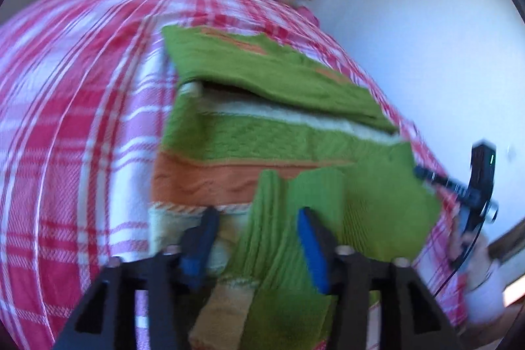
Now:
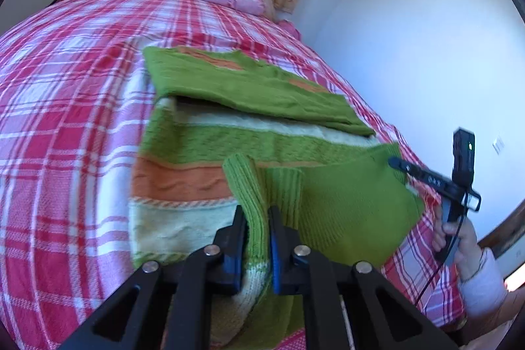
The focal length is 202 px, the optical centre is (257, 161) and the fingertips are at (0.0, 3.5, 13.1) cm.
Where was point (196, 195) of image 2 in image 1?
[225, 198]
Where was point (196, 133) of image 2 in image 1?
[225, 124]
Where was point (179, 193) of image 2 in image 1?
[206, 195]
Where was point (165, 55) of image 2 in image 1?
[187, 35]
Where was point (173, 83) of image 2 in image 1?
[200, 66]
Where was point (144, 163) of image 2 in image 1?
[166, 161]
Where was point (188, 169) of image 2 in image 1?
[216, 166]
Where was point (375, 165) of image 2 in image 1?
[399, 165]
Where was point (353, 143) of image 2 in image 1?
[379, 140]
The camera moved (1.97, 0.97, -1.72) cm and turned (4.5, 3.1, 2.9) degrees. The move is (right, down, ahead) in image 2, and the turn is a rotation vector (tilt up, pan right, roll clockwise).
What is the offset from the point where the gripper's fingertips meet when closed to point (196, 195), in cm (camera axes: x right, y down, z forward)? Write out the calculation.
In image 1: (225, 198)
Lens distortion: too large to triangulate
Estimated depth ≈ 13.9 cm
Right of the camera ≈ -4.3 cm
Down from the camera ≈ 2.5 cm
Offset = (right, down, depth) - fingertips = (-4.3, 2.5, 13.9) - (0.0, 3.5, 13.1) = (-4.3, -1.0, 0.8) cm
Between the fingers? maybe
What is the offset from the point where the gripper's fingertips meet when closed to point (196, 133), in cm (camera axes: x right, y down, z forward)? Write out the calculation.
In image 1: (225, 124)
Lens distortion: too large to triangulate
Estimated depth ≈ 17.9 cm
Right of the camera ≈ -5.6 cm
Down from the camera ≈ -2.6 cm
Offset = (right, down, depth) - fingertips = (-5.6, -2.6, 17.9) - (0.0, 3.5, 13.1) = (-5.6, -6.1, 4.8) cm
Between the fingers? no
